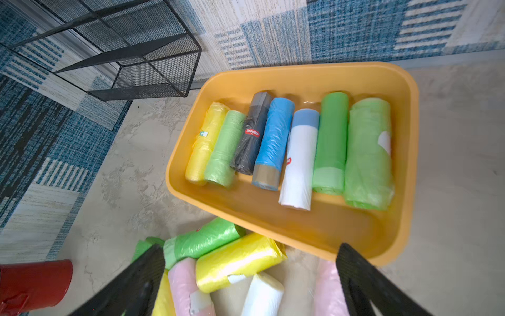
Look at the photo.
The hand-frame displacement from the fingertips to the pink roll located at (192, 301) is 3.3 inches left, 7.8 inches down and 3.1 inches forward.
In camera coordinates, the blue roll located at (269, 160) has a depth of 11.1 inches.
Compared with the jaws, the blue roll located at (269, 160) is off to the right.
For alignment with the green roll located at (369, 192), the direction of travel is right.
